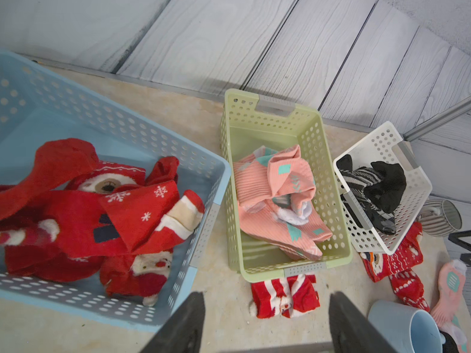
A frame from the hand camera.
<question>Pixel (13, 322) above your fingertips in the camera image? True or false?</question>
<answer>false</answer>
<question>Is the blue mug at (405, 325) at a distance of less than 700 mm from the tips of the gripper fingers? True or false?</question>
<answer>true</answer>
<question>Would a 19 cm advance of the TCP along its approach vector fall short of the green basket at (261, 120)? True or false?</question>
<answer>true</answer>
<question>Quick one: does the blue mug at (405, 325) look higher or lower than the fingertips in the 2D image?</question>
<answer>lower</answer>
